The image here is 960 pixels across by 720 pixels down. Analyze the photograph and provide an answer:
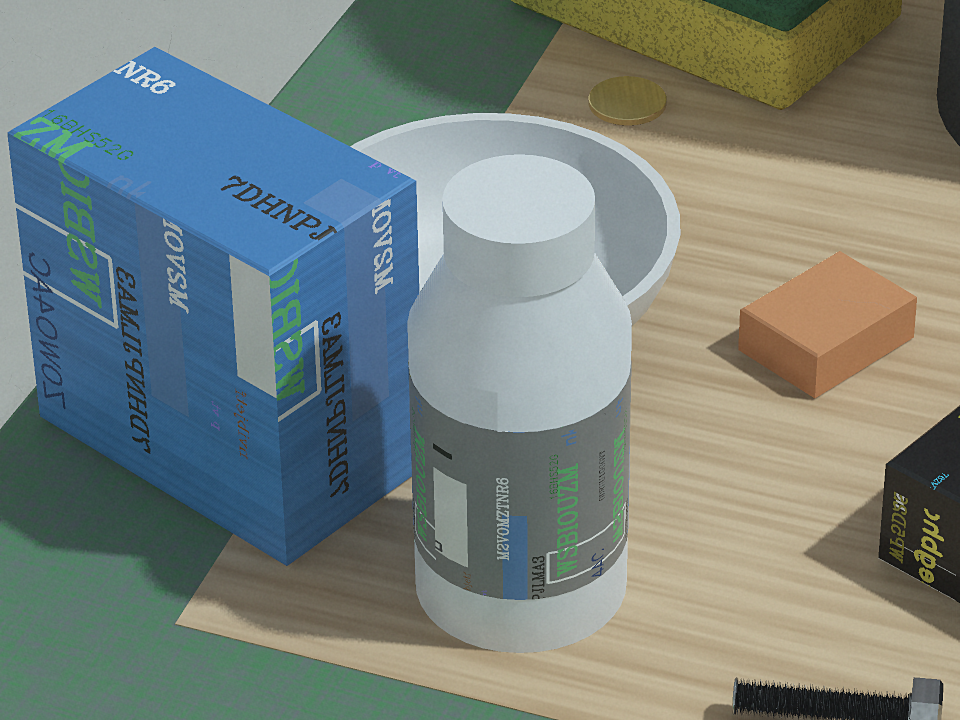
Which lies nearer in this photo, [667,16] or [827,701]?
[827,701]

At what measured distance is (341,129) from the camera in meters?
0.885

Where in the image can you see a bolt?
(840,703)

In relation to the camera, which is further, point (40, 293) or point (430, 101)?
point (430, 101)

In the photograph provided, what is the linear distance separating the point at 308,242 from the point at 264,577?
82mm

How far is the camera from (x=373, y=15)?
36.46 inches

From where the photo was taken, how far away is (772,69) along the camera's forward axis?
88.0 centimetres

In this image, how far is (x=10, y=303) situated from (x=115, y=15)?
35.4 centimetres

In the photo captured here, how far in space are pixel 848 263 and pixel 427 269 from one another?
9.9 centimetres

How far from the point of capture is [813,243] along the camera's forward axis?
844 mm

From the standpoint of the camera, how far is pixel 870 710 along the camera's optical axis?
0.705 metres

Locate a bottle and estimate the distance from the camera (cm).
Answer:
(520, 413), 69.2 cm

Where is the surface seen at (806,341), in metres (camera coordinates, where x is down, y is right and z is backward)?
(-0.004, 0.074, -0.792)

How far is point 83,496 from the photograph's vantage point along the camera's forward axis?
0.773 metres

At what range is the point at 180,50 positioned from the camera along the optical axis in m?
2.557

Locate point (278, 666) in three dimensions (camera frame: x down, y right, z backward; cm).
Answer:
(6.4, -4.2, -73.0)

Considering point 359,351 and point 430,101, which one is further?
point 430,101

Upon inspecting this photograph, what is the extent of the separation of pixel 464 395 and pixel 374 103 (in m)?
0.215

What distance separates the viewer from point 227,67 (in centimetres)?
253.9
